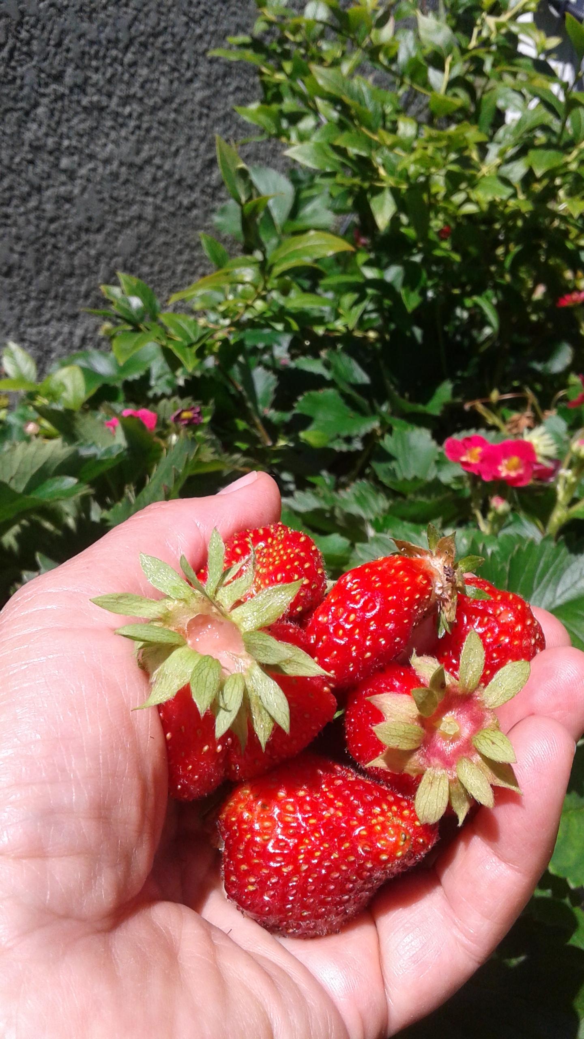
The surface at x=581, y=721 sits 19 centimeters from the camera.
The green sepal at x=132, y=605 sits 16 centimeters from the camera.
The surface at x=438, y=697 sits 16 centimeters from the camera.
